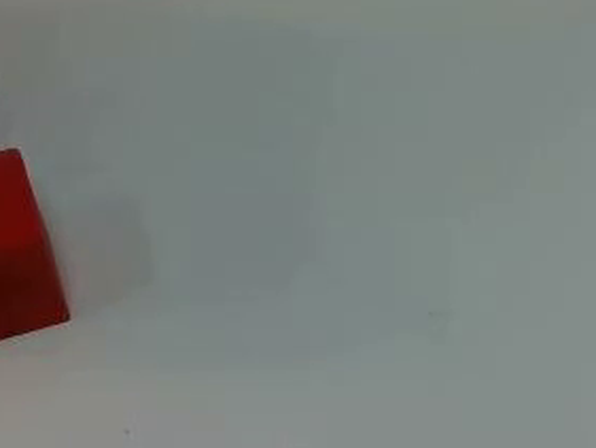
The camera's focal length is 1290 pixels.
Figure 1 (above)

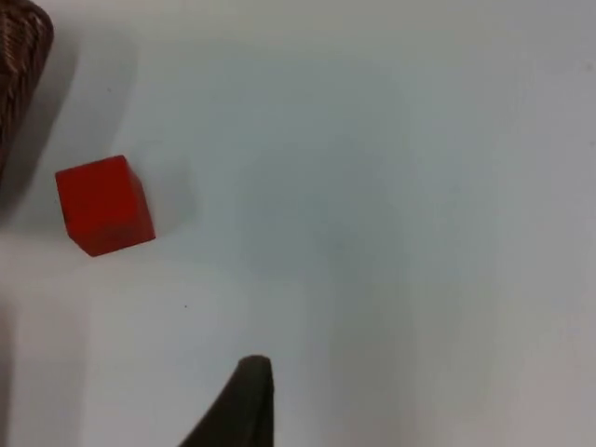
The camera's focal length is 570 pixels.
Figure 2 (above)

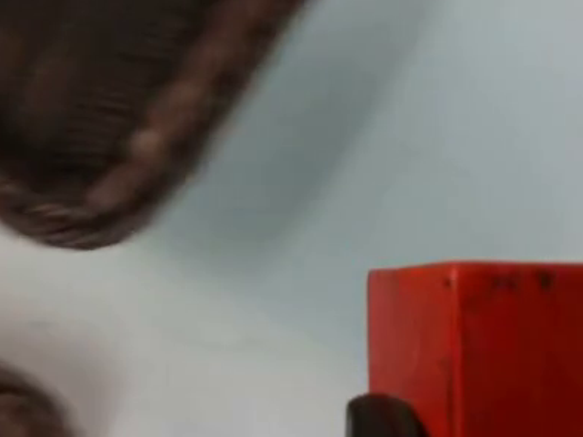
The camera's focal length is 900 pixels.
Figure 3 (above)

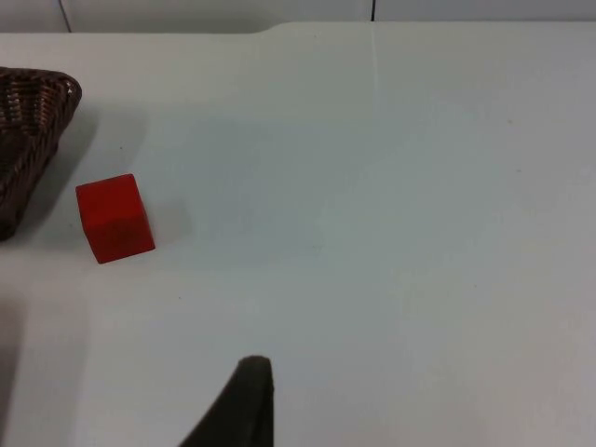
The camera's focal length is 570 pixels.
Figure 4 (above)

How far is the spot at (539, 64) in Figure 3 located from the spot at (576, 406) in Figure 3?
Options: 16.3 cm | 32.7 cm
32.7 cm
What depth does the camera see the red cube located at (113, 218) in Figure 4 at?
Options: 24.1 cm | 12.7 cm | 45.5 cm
45.5 cm
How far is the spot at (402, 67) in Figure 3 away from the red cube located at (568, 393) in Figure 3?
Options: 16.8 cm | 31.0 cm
31.0 cm
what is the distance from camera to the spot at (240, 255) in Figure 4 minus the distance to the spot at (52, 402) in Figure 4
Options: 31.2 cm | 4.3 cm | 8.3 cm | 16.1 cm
8.3 cm
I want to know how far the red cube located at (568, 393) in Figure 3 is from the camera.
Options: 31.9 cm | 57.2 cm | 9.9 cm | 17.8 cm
9.9 cm
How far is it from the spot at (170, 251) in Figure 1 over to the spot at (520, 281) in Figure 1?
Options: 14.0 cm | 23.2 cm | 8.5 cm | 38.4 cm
14.0 cm
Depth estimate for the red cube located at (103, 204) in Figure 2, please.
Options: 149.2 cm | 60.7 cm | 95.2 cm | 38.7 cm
38.7 cm
